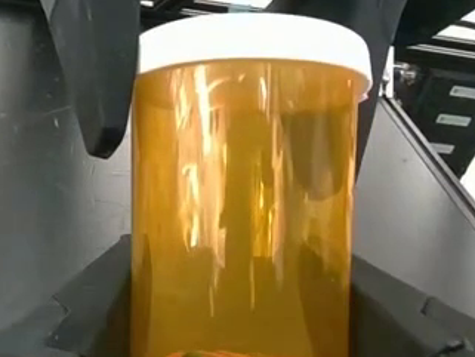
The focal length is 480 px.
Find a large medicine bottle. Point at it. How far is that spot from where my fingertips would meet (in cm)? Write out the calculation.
Where the fingertips would meet: pixel (226, 257), depth ≈ 11.0 cm
Large medicine bottle: pixel (244, 219), depth ≈ 7.3 cm
Forward = object depth - fingertip depth = 7.3 - 11.0 = -3.7 cm
Right of the fingertips ≈ 0.0 cm
Down from the fingertips ≈ -1.2 cm
Distance = √(forward² + right² + down²) = √((-3.7)² + 0.0² + (-1.2)²) = 3.9 cm
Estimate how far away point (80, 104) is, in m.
0.083
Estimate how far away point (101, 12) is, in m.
0.079
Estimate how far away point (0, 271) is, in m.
0.239
